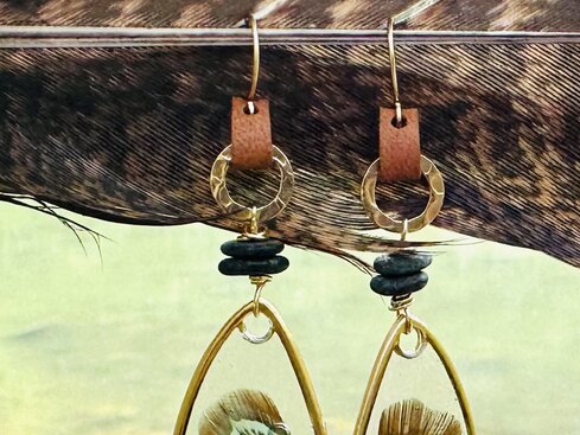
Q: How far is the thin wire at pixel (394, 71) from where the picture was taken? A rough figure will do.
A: around 20 centimetres
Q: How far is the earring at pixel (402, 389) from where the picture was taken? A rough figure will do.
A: around 20 centimetres
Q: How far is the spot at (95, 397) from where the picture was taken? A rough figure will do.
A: around 25 centimetres
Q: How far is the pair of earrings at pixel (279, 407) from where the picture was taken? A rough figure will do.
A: around 21 centimetres
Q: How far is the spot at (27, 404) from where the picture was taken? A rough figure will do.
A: around 26 centimetres
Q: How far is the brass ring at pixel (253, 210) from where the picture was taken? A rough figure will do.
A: around 20 centimetres
